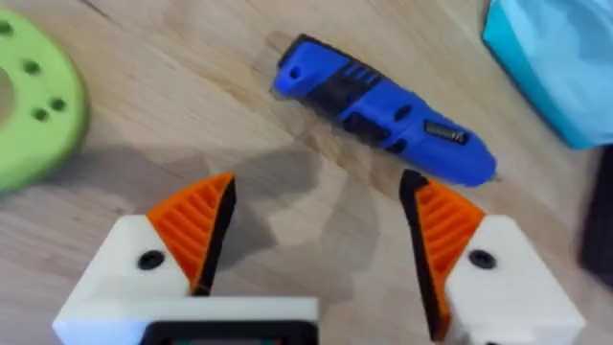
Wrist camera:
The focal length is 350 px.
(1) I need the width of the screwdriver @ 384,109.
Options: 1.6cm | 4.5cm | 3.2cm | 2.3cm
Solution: 4.5cm
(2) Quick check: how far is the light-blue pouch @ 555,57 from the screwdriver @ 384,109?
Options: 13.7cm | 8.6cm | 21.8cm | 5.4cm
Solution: 21.8cm
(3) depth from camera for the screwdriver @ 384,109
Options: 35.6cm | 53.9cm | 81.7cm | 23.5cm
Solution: 23.5cm
